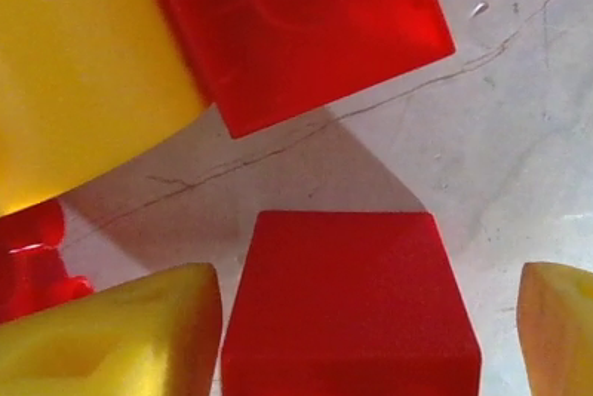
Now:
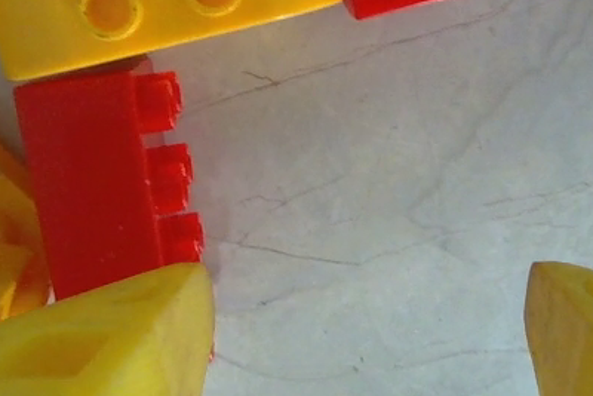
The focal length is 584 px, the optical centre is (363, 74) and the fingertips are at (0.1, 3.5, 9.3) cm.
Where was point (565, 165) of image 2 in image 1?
out of view
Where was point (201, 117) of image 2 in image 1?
[102, 238]
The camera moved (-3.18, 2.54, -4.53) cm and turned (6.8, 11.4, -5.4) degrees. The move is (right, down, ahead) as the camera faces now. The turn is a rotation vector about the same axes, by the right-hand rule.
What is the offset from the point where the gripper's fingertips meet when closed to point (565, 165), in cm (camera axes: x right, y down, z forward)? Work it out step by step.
Match in image 1: out of view, so can't triangulate
Depth by eye: about 15.7 cm
Right of the camera = (x - centre x) * depth / focal length = (565 - 363) * 15.7 / 584 = 5.4 cm
Down from the camera = (y - centre y) * depth / focal length = (165 - 74) * 15.7 / 584 = 2.4 cm
Offset = (right, down, depth) - fingertips = (5.4, 2.4, 15.7) - (0.1, 3.5, 9.3) = (5.3, -1.1, 6.4) cm
Between the fingers? no
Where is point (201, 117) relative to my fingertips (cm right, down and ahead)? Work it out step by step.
Match in image 1: (102, 238)
Lens distortion: small
Corrected for the turn = (102, 238) rotated by (-6.8, -11.4, 5.4) degrees = (-90, 306)
Shift in x = -90 - 201 = -291 px
Pixels from centre = -90 - 363 = -453 px
Depth = (focal length * move right - pixels from centre * move ahead) / shift = (584 * (-3.18) - (-453) * (-4.53)) / (-291) = (-1857.12 - 2052.09) / (-291) = -3909.21 / (-291) = 13.4 cm
Right of the camera = (x - centre x) * depth / focal length = (201 - 363) * 13.4 / 584 = -3.7 cm
Down from the camera = (y - centre y) * depth / focal length = (117 - 74) * 13.4 / 584 = 1.0 cm
Offset = (right, down, depth) - fingertips = (-3.7, 1.0, 13.4) - (0.1, 3.5, 9.3) = (-3.8, -2.5, 4.1) cm
Between the fingers? no
